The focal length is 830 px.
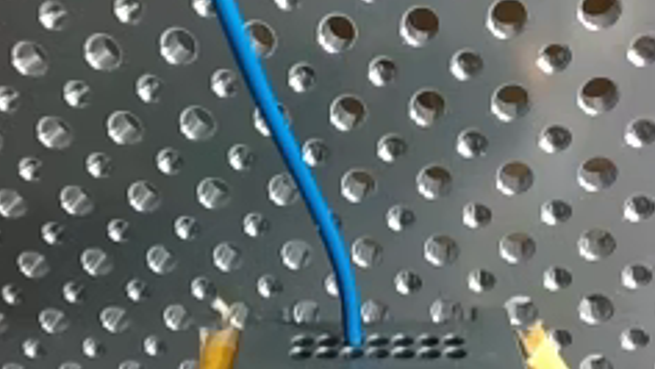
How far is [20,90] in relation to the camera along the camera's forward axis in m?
0.225

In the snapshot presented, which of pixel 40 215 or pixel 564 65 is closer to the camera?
pixel 564 65

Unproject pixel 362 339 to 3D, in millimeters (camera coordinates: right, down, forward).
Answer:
(5, 23, 120)

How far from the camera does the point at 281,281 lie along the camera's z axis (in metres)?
0.237

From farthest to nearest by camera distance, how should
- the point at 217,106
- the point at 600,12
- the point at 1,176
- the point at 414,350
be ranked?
the point at 1,176, the point at 217,106, the point at 600,12, the point at 414,350

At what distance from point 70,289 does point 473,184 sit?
0.126m

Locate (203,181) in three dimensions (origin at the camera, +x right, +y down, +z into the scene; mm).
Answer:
(-33, -1, 228)

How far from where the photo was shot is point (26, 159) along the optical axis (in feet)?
0.770

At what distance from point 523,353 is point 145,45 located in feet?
0.437

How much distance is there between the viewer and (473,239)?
22.0cm

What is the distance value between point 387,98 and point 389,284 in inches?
2.14

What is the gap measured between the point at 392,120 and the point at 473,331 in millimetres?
97

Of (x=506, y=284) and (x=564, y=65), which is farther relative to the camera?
(x=506, y=284)

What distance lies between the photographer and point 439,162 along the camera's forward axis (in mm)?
212

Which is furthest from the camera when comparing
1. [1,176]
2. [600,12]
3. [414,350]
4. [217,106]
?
[1,176]

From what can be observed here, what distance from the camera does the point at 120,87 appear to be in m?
0.220

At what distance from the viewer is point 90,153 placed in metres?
0.230

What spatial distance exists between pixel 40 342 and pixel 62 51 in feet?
0.320

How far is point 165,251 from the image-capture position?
9.61 inches

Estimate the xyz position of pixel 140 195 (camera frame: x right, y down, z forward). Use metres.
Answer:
(-0.052, 0.003, 0.236)

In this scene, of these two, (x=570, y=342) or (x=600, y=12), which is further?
(x=570, y=342)

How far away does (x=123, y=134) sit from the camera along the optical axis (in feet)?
0.748
